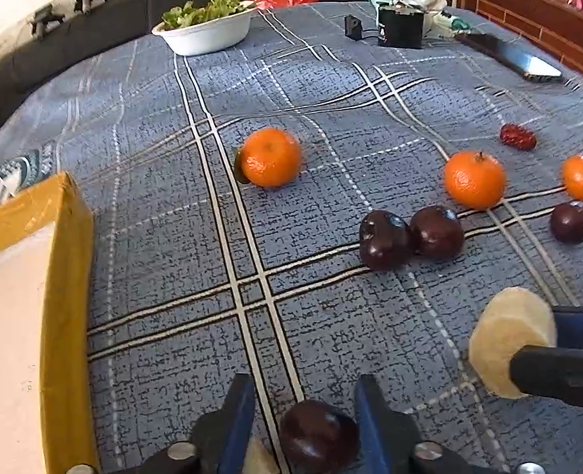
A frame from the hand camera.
Of the surface at column 550, row 187 and the surface at column 249, row 60, the one with the larger depth is the surface at column 249, row 60.
In camera coordinates, the surface at column 491, row 319 has a depth of eleven centimetres.
The range from the camera to the surface at column 382, row 401 is nine centimetres.
Given the surface at column 328, row 144 and the surface at column 467, row 289, the farther one from the lens is the surface at column 328, row 144.
The image puts the surface at column 177, row 432 at a depth of twelve centimetres.
